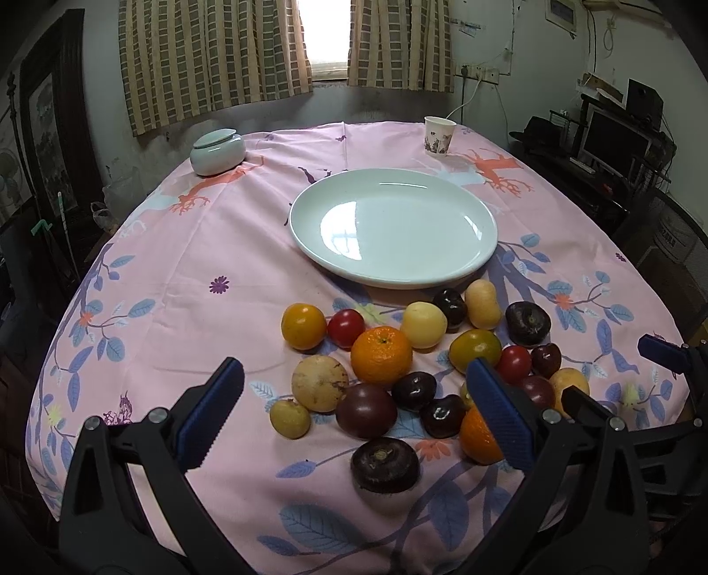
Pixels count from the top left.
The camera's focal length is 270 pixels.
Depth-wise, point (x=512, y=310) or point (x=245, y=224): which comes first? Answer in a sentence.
Point (x=512, y=310) is nearer the lens.
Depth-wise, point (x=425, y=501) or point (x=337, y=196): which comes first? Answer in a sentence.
Point (x=425, y=501) is nearer the lens.
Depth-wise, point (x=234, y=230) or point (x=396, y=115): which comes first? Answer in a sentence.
Point (x=234, y=230) is nearer the lens.
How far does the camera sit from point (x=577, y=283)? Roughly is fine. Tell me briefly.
Estimated at 258 millimetres.
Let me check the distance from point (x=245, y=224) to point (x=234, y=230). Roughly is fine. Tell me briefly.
Around 18 millimetres.
